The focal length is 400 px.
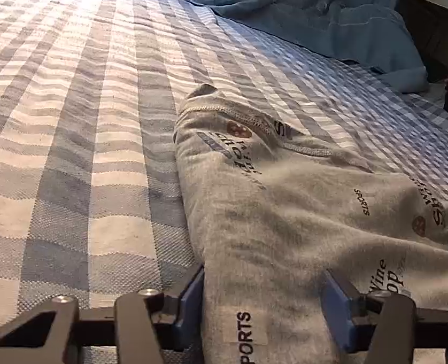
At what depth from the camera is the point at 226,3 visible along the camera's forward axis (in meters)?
1.024

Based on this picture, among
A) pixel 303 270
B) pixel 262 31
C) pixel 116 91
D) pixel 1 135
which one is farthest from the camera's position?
pixel 262 31

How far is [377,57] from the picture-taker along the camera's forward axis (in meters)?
1.161

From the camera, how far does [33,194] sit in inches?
7.01

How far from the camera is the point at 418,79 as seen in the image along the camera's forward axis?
39.85 inches

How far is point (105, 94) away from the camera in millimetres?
312

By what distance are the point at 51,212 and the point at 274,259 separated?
103mm

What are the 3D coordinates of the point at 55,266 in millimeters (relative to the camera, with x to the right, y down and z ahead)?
(-67, 33, 145)

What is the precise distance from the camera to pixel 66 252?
6.07 inches

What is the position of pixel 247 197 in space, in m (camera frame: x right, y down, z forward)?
(0.011, 0.007, 0.189)

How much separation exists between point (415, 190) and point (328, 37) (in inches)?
40.69

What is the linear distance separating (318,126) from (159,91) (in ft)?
0.641

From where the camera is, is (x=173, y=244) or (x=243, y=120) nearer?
(x=173, y=244)

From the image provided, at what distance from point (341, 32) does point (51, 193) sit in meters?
1.220

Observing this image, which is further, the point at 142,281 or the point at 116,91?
the point at 116,91

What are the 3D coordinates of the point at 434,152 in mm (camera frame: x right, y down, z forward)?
(353, -50, 602)

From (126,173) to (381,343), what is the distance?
0.580 ft

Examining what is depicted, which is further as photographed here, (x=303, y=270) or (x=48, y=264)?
(x=303, y=270)

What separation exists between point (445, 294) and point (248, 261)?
0.114 metres

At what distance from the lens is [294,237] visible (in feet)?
0.597

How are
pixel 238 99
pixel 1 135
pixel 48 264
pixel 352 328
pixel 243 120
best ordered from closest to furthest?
pixel 352 328 → pixel 48 264 → pixel 1 135 → pixel 243 120 → pixel 238 99

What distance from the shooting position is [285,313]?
14.2 cm

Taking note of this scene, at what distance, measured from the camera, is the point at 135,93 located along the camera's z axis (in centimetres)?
33.8
